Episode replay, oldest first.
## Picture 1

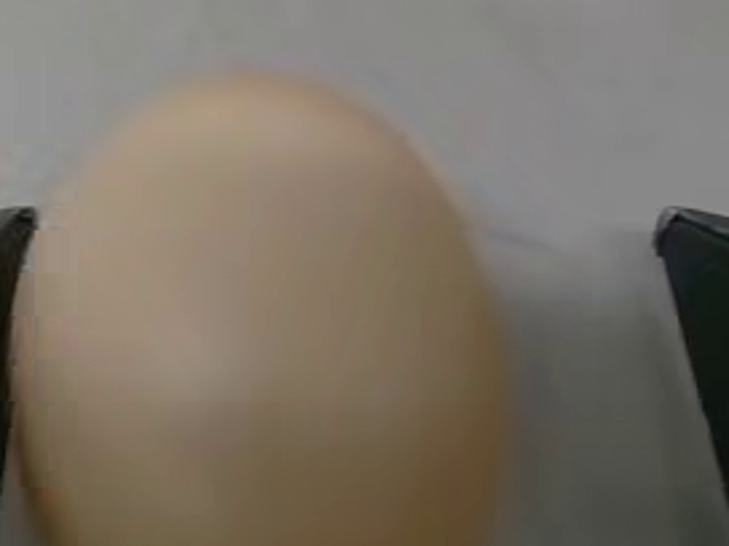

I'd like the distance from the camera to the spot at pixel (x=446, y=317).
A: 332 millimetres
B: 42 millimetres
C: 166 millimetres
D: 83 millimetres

D

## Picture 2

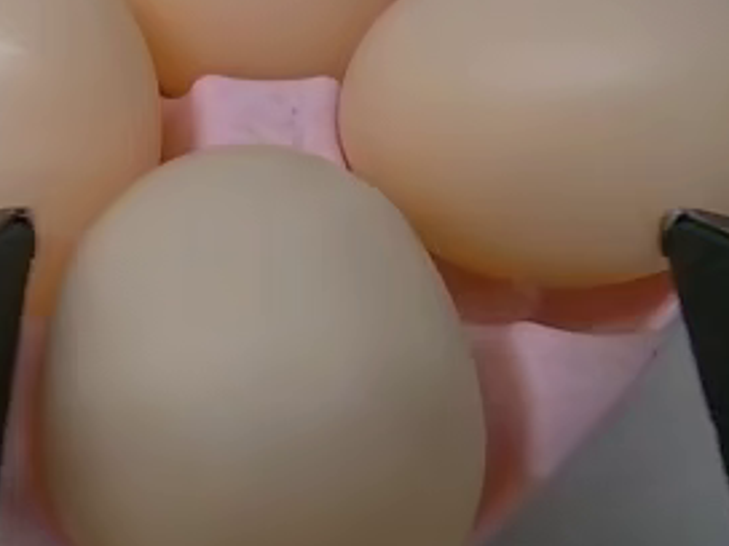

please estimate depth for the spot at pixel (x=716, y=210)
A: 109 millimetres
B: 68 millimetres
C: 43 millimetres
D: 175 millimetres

A

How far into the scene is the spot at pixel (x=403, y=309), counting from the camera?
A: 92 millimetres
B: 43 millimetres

A

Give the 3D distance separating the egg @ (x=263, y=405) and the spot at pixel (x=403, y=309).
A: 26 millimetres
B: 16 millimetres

B

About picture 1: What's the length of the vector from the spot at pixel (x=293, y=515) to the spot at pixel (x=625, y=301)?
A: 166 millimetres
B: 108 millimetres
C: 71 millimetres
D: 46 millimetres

D

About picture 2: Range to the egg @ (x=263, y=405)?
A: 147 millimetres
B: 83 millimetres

B

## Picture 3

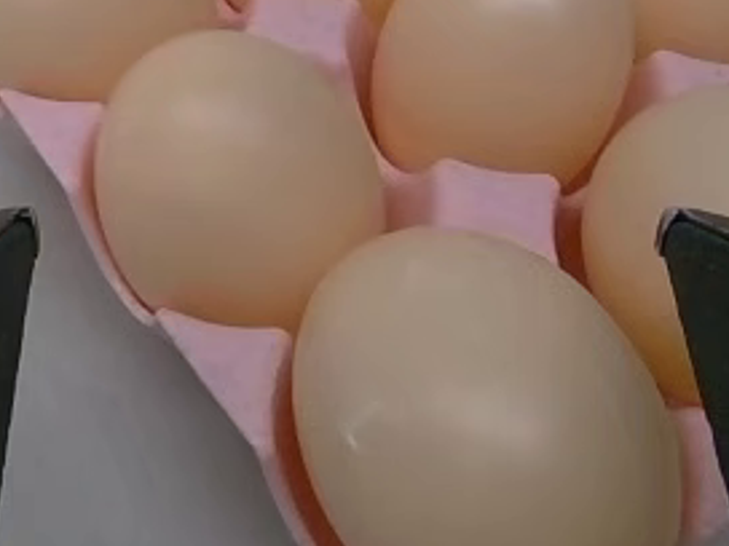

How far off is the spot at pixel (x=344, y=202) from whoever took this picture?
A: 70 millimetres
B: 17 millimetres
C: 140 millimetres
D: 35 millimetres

C

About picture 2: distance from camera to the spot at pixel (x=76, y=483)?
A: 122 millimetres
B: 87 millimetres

B

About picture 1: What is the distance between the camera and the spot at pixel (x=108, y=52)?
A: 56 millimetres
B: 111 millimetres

B

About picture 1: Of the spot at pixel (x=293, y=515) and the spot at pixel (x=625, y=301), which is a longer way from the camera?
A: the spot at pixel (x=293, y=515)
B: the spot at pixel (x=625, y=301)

B

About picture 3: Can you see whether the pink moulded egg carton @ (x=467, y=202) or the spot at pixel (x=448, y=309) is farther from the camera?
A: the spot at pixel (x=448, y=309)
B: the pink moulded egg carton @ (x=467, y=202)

B

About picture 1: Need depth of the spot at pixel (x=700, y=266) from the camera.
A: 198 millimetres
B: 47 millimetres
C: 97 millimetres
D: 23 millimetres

C

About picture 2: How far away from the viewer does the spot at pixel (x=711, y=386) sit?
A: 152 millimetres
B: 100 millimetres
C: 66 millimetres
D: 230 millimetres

B

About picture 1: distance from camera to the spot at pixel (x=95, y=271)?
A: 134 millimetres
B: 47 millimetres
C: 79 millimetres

C

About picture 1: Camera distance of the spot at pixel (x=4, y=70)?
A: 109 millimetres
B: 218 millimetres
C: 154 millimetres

A

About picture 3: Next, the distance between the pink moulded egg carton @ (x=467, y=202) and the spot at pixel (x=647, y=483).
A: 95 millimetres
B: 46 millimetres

B

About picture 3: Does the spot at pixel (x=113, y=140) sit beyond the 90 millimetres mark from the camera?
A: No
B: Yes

B

